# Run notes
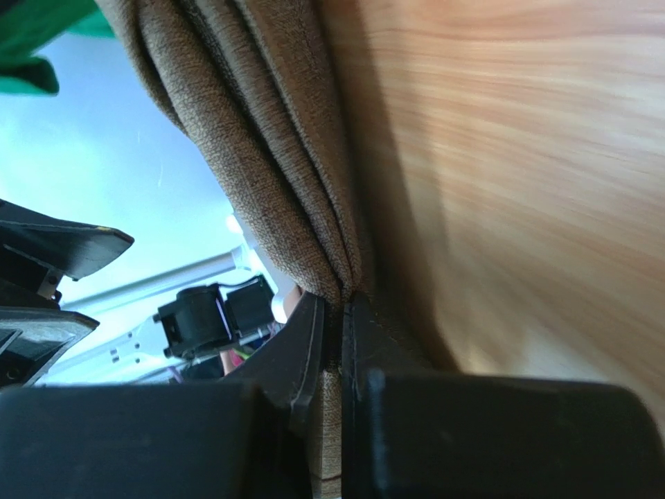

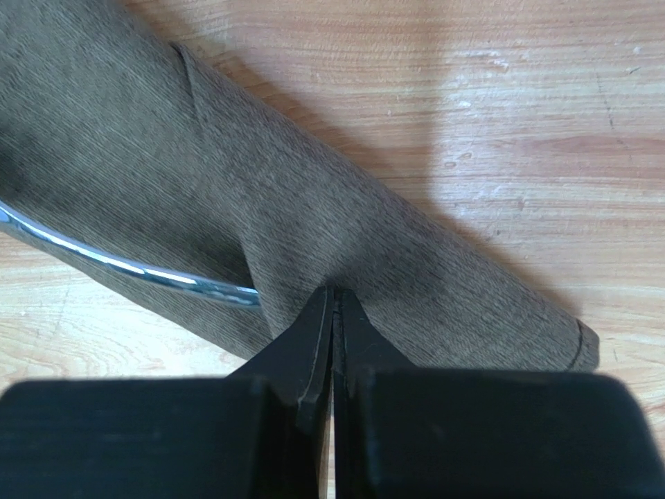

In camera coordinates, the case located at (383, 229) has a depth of 0.138m.
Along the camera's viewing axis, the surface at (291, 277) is 0.145m out.
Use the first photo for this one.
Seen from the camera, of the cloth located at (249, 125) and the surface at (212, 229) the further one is the surface at (212, 229).
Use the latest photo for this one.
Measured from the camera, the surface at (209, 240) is 0.149m away.
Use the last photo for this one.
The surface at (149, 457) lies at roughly 0.031m from the camera.
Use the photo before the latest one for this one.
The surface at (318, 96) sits 0.134m from the camera.
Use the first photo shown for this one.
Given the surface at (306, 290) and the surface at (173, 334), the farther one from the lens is the surface at (173, 334).
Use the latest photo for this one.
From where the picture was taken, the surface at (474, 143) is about 0.141m away.
